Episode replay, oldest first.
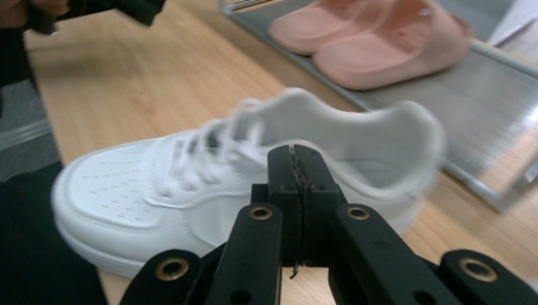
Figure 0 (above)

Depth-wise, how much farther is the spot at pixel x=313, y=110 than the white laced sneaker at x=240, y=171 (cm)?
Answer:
about 3.0cm
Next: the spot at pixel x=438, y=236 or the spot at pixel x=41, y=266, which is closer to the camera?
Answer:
the spot at pixel x=438, y=236
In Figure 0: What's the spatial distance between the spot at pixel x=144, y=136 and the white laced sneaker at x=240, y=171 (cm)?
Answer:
about 17.7cm
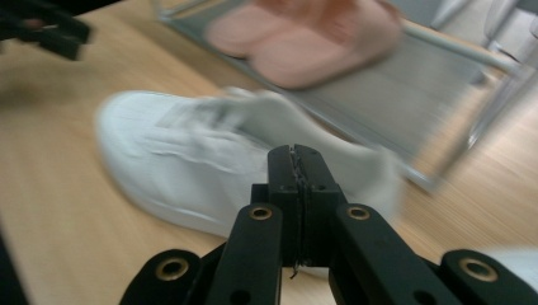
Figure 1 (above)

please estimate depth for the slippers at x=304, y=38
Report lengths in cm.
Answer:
about 37.0cm
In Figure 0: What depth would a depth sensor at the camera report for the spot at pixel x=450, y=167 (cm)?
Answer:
about 26.8cm
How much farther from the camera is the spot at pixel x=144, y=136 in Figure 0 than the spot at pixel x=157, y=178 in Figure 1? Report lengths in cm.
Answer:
6.6cm
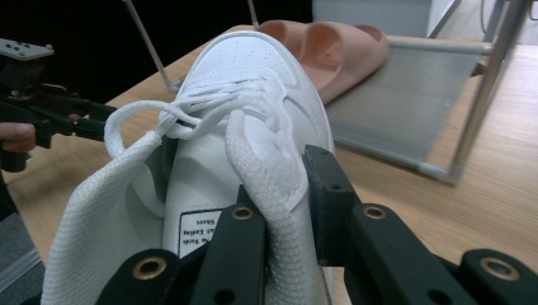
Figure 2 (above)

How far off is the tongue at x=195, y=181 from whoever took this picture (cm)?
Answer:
about 10.6cm
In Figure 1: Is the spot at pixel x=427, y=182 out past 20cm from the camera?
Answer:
yes
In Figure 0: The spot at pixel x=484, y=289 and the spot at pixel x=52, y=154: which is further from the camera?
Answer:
the spot at pixel x=52, y=154
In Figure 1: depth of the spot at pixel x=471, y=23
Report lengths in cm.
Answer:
about 167.7cm
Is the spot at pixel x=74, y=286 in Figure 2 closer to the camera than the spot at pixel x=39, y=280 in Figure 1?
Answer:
yes
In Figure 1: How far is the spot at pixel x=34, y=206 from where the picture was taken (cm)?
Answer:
about 25.6cm
